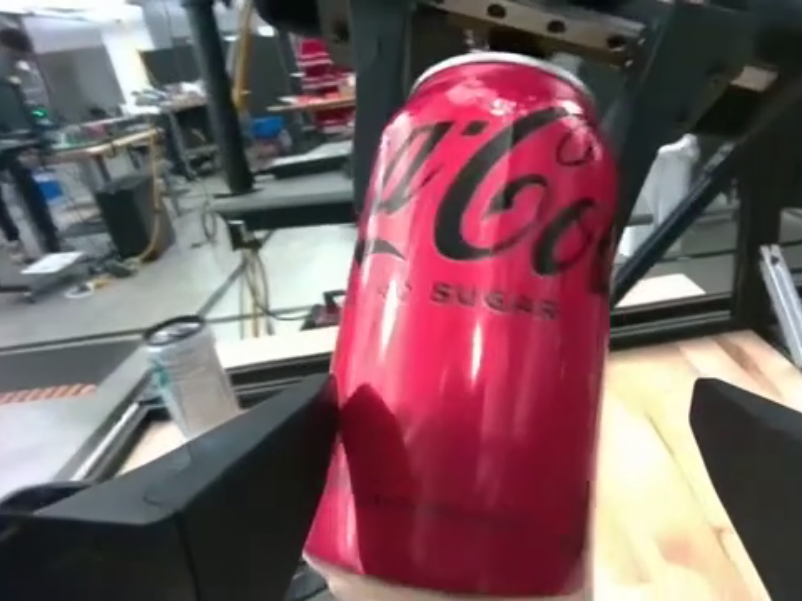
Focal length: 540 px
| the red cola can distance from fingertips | 0.6 inches. |
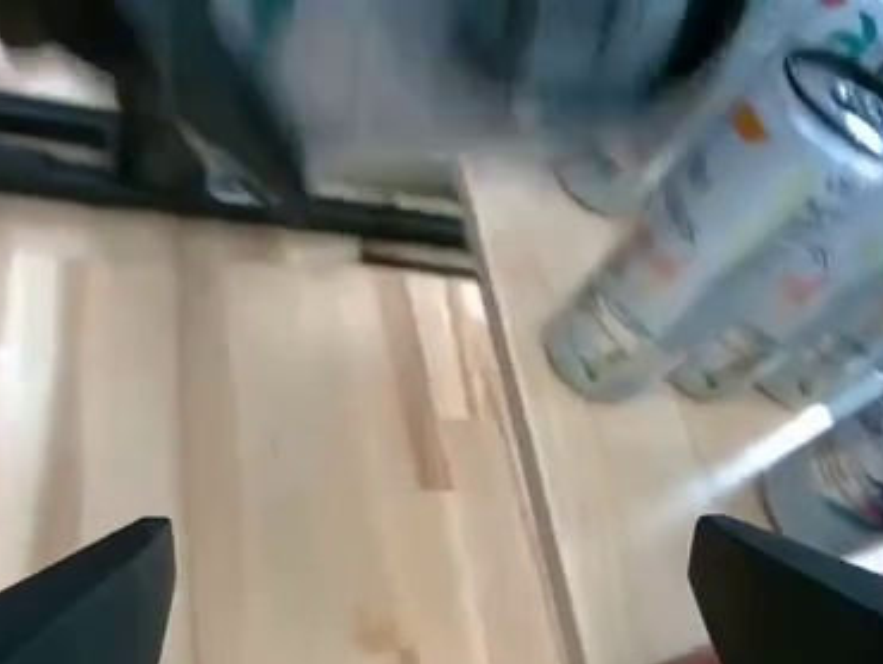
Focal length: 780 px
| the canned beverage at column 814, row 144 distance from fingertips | 8.4 inches. |
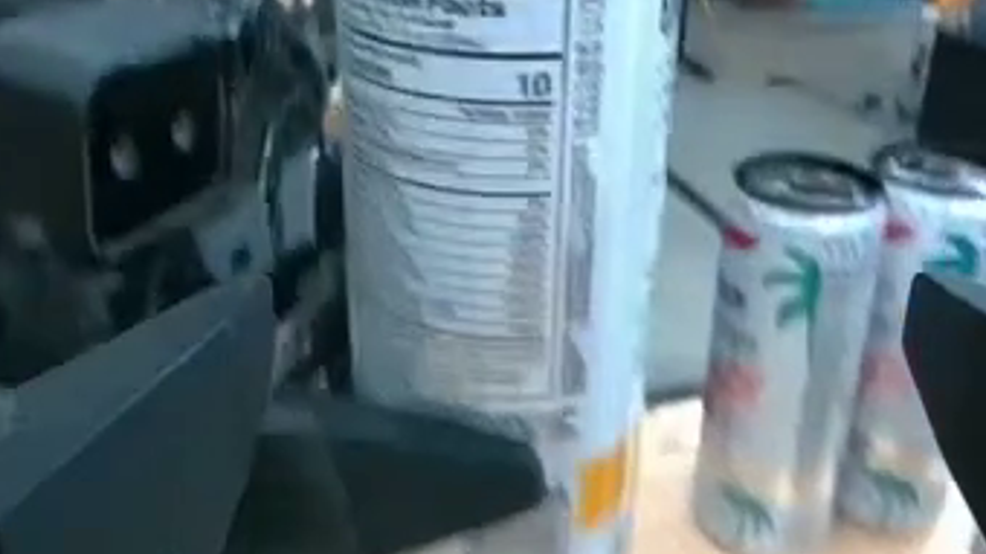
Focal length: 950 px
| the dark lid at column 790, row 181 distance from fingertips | 9.8 inches. |
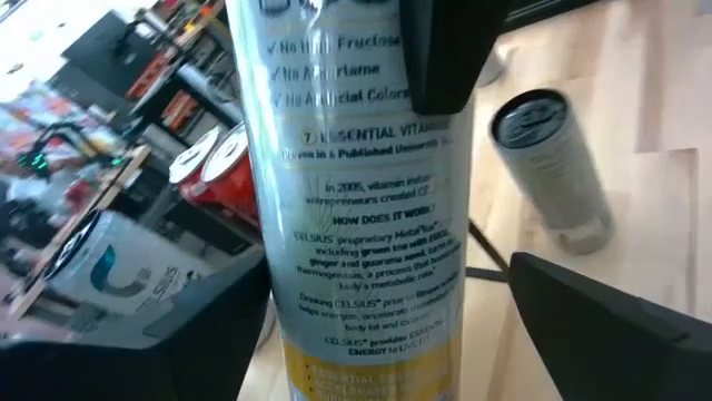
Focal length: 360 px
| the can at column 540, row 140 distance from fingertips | 7.0 inches. |
